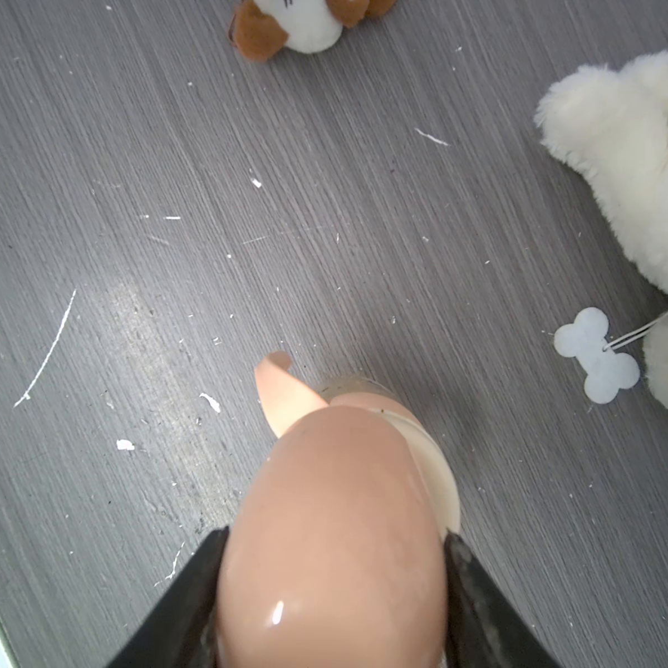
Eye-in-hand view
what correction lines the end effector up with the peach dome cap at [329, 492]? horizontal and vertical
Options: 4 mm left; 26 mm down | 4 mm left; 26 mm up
4 mm left; 26 mm up
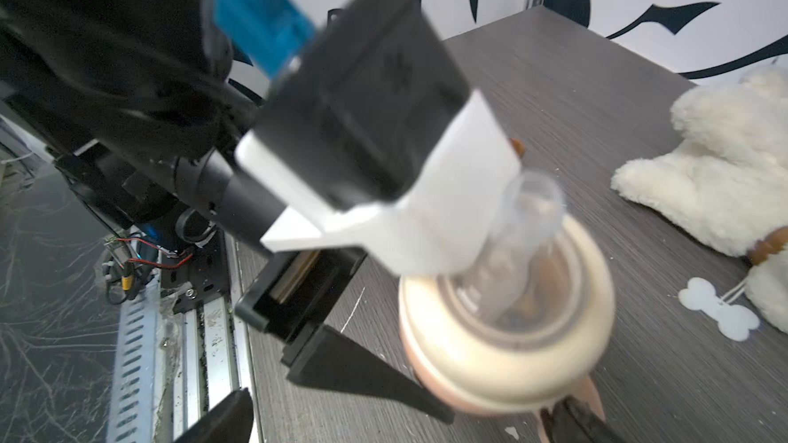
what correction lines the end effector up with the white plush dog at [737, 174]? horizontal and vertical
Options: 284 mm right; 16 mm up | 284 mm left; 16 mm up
284 mm right; 16 mm up
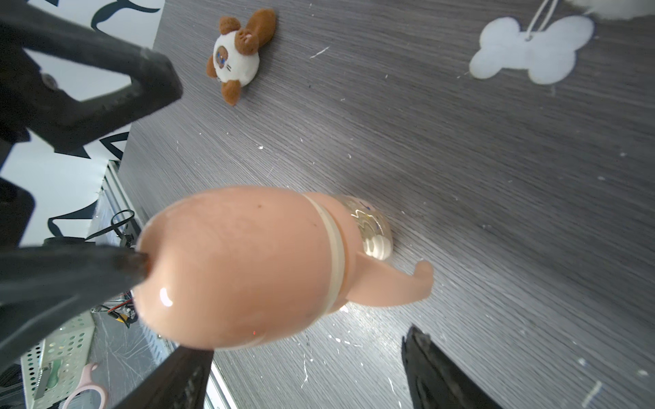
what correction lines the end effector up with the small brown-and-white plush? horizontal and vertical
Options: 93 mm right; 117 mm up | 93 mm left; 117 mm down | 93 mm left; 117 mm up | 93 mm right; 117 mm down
93 mm left; 117 mm up
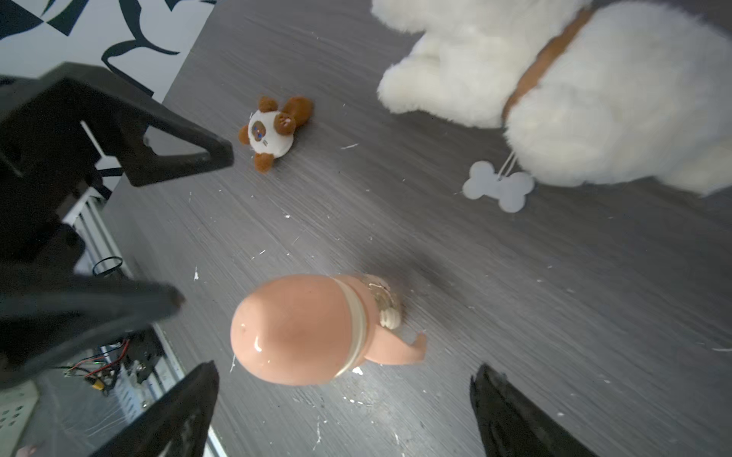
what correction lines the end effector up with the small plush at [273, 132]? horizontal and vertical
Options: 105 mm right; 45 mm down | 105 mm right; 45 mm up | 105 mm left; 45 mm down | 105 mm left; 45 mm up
105 mm left; 45 mm up
